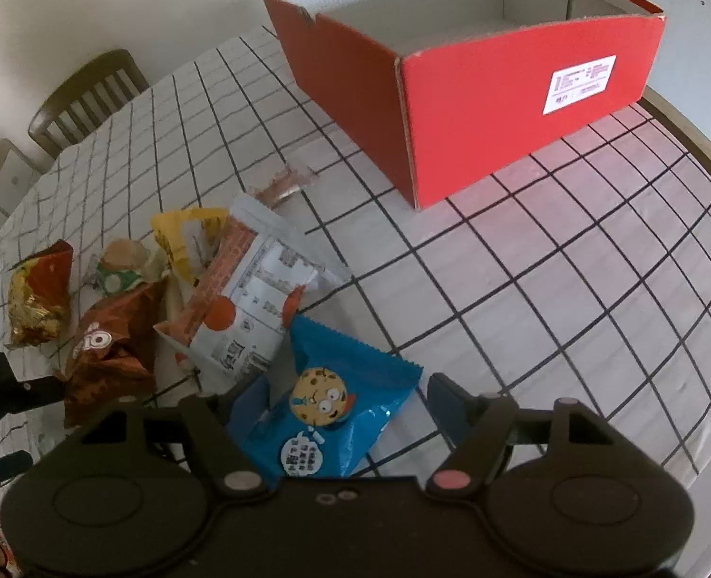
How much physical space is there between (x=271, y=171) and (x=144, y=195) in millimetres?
142

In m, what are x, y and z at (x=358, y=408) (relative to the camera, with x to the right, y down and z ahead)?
(0.002, 0.053, 0.151)

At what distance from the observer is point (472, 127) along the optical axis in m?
0.169

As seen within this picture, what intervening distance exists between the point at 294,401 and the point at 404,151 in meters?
0.136

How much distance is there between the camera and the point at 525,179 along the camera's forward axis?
21.2 centimetres

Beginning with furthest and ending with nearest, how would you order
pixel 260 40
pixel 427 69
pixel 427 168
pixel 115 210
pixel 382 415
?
1. pixel 260 40
2. pixel 115 210
3. pixel 427 168
4. pixel 382 415
5. pixel 427 69

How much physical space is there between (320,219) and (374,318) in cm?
7.9

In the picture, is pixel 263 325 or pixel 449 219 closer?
pixel 263 325

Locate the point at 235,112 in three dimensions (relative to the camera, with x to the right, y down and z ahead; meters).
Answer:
(-0.121, -0.179, 0.314)

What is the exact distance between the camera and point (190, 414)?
78 mm

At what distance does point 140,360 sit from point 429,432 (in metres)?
0.171

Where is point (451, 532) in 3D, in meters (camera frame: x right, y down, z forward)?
(0.015, 0.037, 0.043)

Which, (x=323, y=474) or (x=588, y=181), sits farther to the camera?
(x=588, y=181)

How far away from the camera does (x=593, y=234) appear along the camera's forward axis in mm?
186

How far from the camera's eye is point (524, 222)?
7.84 inches

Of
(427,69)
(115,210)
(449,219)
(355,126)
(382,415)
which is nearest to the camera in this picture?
(427,69)

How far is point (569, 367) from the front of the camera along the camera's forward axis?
160 millimetres

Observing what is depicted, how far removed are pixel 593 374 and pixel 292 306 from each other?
0.165 m

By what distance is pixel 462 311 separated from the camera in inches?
7.33

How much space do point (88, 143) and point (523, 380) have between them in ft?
2.015

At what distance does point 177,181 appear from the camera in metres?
0.287

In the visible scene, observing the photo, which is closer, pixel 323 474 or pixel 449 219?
pixel 323 474

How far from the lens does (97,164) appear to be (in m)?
0.355
